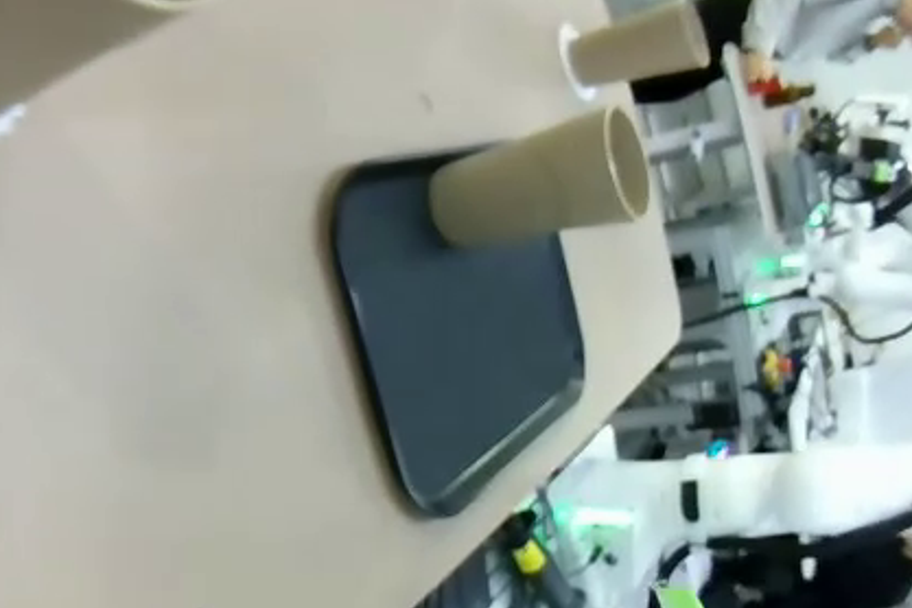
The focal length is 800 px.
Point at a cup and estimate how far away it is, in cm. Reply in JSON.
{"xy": [567, 176], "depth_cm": 53.9}
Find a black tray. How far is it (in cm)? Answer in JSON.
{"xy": [469, 344], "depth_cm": 63.8}
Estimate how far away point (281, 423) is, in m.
0.469
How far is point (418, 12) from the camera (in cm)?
64.7
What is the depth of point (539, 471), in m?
0.712
